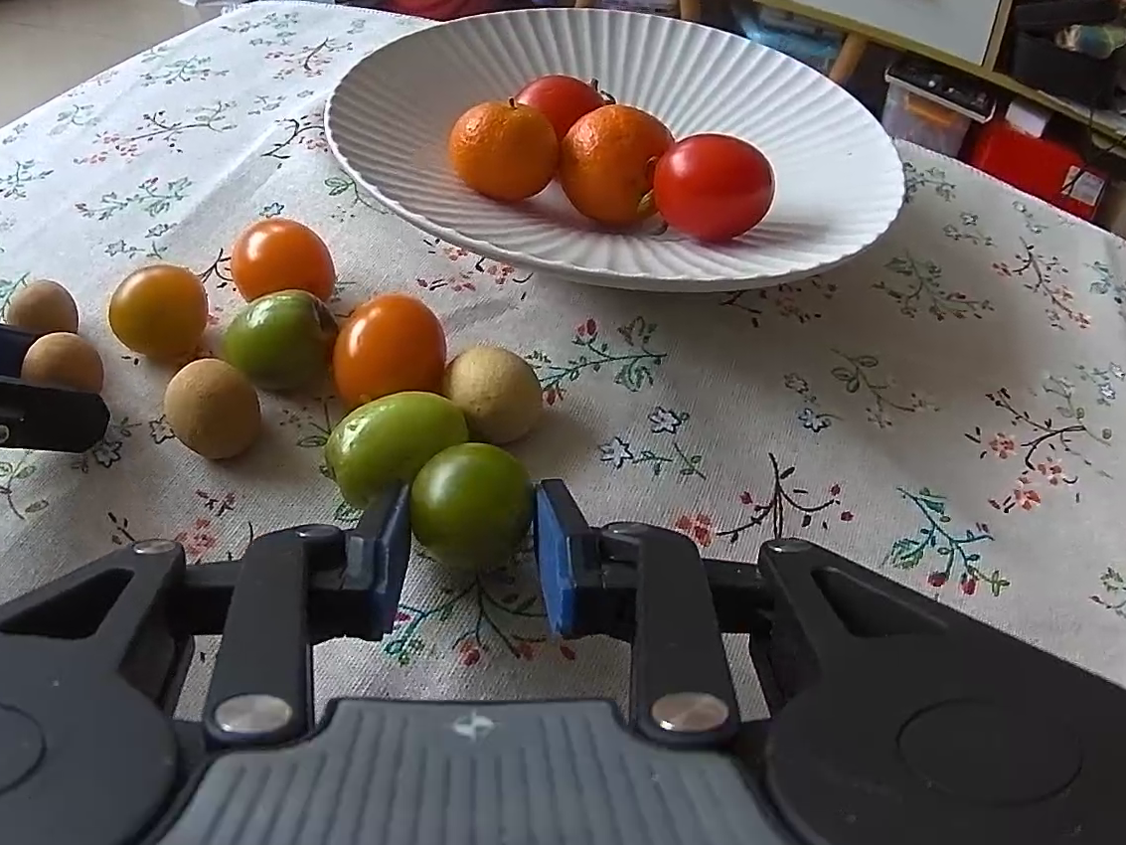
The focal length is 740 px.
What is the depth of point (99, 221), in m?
0.273
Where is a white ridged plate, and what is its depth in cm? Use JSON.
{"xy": [700, 79], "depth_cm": 30.4}
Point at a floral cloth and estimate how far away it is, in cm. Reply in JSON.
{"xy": [1003, 411], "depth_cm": 20.0}
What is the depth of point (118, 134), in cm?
33.0
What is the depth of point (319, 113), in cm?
32.3
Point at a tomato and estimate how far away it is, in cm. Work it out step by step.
Position in the image: (711, 181)
Endpoints: (713, 133), (713, 242)
Apparent size = 242 - 133 = 109 px
True size ≈ 3.3 cm
Depth = focal length × true size / apparent size = 740 × 3.3 / 109 = 22.4 cm
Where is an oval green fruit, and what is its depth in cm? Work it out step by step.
Position in the image: (385, 441)
Endpoints: (332, 474), (452, 404)
Apparent size = √((452 - 332)² + (474 - 404)²) = 139 px
True size ≈ 3.2 cm
Depth = focal length × true size / apparent size = 740 × 3.2 / 139 = 17.0 cm
